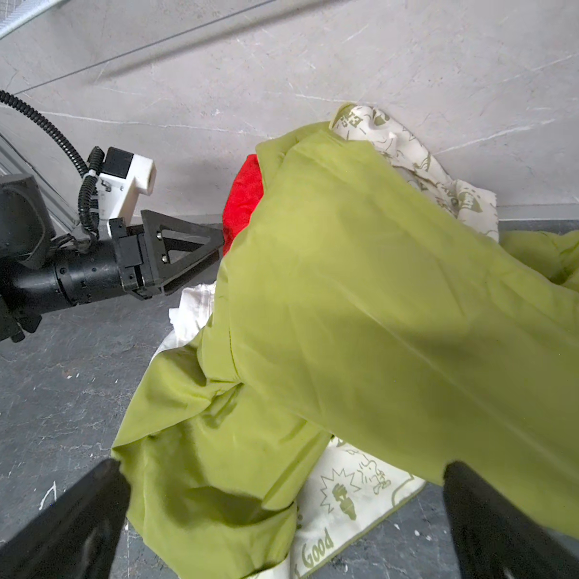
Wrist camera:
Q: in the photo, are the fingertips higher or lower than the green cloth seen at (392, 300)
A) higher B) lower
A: B
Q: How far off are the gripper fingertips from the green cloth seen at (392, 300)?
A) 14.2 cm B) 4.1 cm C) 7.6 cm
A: A
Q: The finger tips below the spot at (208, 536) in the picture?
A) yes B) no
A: B
